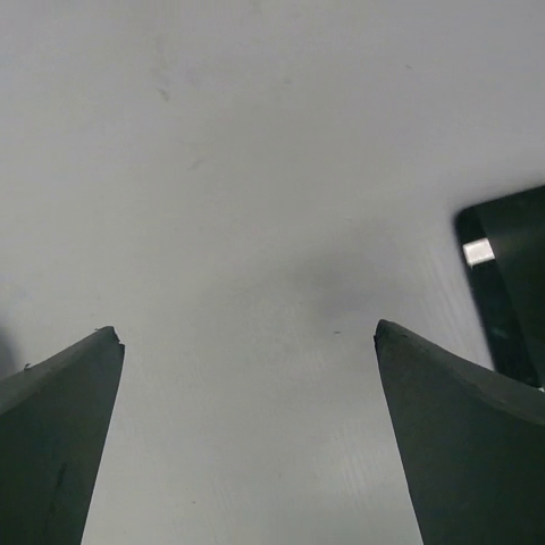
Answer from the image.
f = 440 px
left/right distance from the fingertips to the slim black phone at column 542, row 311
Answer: 18.9 cm to the right
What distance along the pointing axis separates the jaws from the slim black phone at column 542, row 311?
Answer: 8.3 cm
